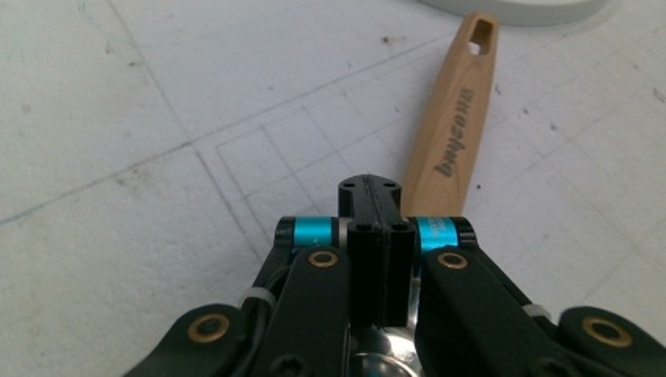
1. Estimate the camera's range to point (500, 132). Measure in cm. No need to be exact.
Depth: 15 cm.
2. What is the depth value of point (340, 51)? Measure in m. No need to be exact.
0.17 m.
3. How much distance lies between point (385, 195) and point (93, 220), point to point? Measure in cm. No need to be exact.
Just about 10 cm.
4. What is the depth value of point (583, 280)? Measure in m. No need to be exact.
Maybe 0.13 m.
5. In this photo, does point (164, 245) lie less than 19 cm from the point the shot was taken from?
Yes
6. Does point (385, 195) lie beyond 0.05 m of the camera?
Yes
